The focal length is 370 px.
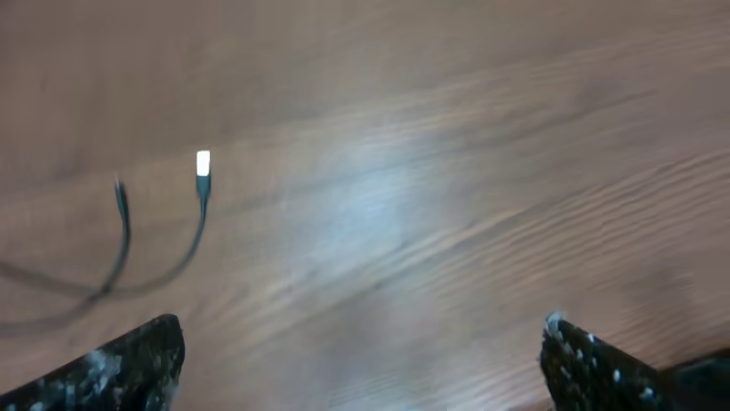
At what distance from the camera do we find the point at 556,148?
427 mm

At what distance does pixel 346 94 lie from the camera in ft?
1.412

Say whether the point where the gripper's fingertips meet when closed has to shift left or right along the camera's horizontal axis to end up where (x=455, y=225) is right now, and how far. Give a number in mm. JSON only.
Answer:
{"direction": "right", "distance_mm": 99}

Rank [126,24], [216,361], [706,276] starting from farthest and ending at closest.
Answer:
1. [126,24]
2. [706,276]
3. [216,361]

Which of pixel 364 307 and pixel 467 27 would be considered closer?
pixel 364 307

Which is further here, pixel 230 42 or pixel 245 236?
pixel 230 42

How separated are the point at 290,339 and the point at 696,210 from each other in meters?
0.476

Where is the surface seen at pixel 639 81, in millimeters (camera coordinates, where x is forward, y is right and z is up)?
(446, 332, 152)

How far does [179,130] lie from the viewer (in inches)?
16.37

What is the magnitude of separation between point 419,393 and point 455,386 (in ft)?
0.125

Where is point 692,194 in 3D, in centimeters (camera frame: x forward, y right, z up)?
(42.2, 37.6, 1.4)

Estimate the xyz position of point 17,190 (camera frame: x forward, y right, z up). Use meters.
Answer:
(0.398, -0.378, 0.018)

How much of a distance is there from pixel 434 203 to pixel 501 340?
0.526 ft

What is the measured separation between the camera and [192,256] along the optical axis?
15.43 inches

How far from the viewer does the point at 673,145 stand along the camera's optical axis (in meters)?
0.432

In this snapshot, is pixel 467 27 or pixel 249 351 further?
pixel 467 27

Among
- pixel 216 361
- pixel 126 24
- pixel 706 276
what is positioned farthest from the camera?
pixel 126 24

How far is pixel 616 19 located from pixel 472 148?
25.8 centimetres

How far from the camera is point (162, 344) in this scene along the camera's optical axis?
0.086 meters

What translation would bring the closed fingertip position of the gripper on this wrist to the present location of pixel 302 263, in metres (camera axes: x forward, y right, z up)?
(0.299, -0.067, -0.026)

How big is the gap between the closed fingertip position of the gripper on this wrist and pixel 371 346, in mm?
307

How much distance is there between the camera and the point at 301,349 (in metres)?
0.379

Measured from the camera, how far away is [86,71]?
42.5 cm

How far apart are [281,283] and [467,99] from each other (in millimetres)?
296

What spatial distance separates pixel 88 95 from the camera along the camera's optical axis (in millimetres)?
420

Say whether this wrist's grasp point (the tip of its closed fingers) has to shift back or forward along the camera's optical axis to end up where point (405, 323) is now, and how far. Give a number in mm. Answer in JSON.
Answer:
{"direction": "forward", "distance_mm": 292}

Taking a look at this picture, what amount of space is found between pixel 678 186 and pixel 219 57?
55.4 centimetres
